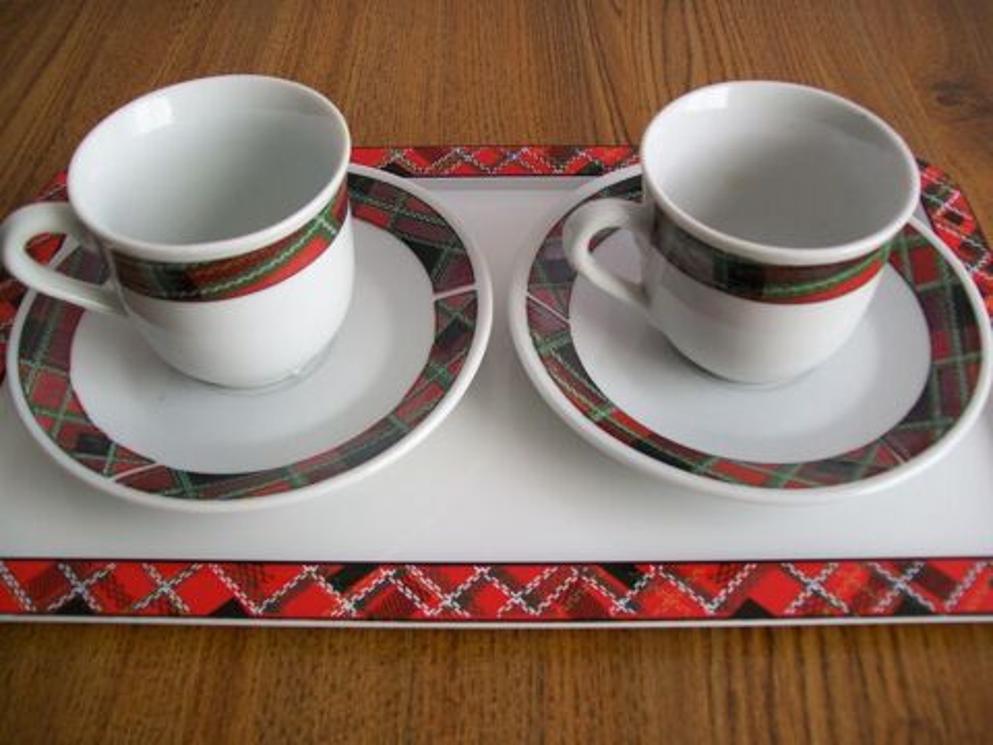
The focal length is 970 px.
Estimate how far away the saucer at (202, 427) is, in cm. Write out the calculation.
Edge pixels: (39, 446), (489, 269)
Real size ~ 13.2 cm
Size in pixels = sqrt((489 - 39)**2 + (446 - 269)**2) = 484 px
Distance from the camera = focal length * real size / size in pixels = 970 * 13.2 / 484 = 26.5 cm
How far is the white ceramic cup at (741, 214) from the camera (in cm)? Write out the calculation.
Edge pixels: (862, 106), (674, 349)
Real size ~ 7.7 cm
Size in pixels = sqrt((862 - 674)**2 + (349 - 106)**2) = 307 px
Distance from the camera = focal length * real size / size in pixels = 970 * 7.7 / 307 = 24.3 cm
